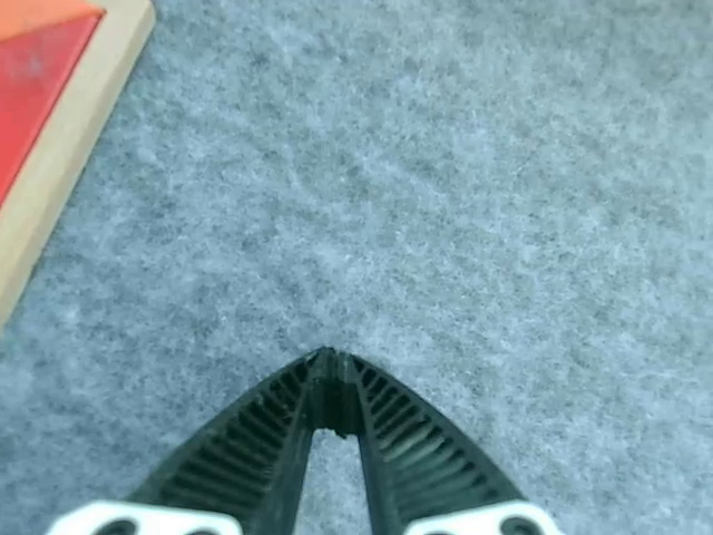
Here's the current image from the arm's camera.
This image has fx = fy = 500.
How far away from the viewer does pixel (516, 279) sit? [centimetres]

~15.8 cm

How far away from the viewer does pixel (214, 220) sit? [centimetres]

~14.4 cm

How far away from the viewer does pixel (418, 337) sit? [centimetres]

~14.8 cm

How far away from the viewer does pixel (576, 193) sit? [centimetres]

~17.0 cm

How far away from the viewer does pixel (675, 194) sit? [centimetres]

~17.8 cm

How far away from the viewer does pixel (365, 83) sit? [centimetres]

~16.5 cm

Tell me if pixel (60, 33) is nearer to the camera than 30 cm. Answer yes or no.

yes

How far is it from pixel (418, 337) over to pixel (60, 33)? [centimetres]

~13.2 cm

